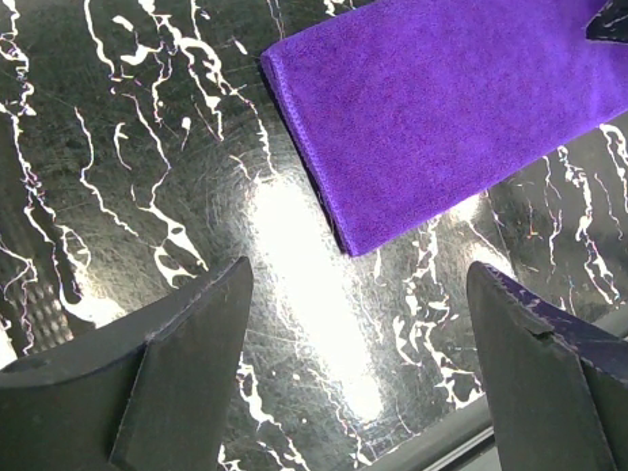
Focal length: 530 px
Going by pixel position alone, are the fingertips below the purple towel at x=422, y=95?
Yes.

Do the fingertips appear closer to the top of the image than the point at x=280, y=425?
Yes.

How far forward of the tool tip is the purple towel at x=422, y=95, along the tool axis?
20.7 cm.

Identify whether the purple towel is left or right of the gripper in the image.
Right.

